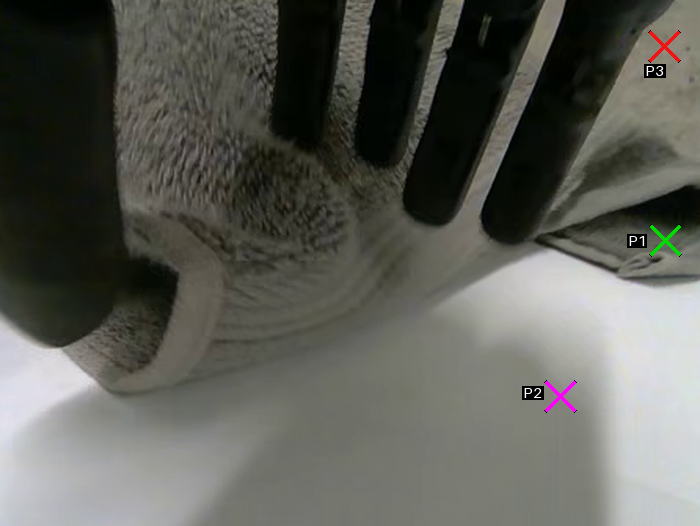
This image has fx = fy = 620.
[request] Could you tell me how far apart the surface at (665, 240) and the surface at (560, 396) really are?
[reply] 13.2 cm
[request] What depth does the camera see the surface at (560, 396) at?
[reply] 15.6 cm
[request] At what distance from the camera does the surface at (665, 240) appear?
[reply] 25.7 cm
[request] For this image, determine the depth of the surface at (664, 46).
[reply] 57.6 cm
